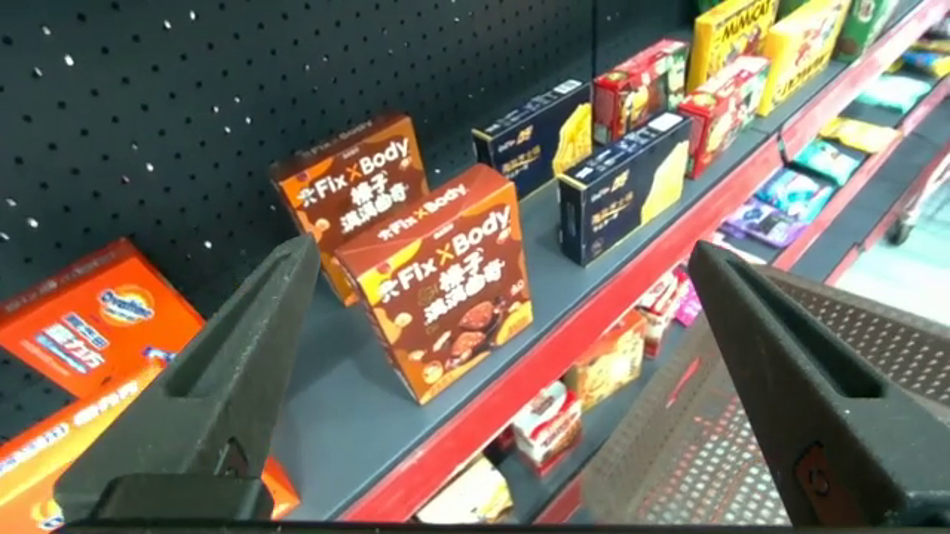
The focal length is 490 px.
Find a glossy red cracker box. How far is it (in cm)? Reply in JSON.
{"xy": [434, 264], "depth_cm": 36.2}
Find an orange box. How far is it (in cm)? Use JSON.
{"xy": [100, 325], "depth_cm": 38.5}
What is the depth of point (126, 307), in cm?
39.4
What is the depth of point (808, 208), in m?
1.16
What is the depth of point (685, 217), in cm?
56.9
